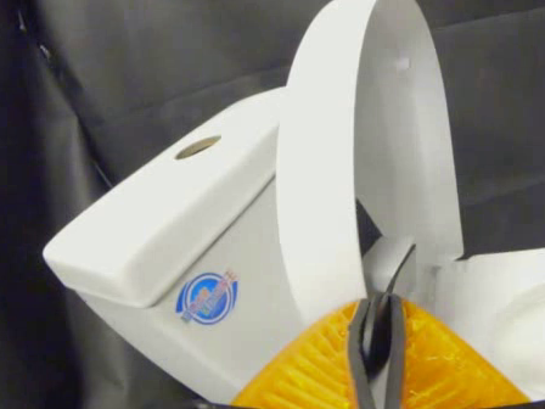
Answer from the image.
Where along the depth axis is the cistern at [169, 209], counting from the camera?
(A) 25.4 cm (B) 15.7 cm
A
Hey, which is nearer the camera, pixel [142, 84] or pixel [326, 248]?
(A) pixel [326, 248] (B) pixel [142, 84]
A
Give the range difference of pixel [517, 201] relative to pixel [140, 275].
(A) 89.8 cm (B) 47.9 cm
B
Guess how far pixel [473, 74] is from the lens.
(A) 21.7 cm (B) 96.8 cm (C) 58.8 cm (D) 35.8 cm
C
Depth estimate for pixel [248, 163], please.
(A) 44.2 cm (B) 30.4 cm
B
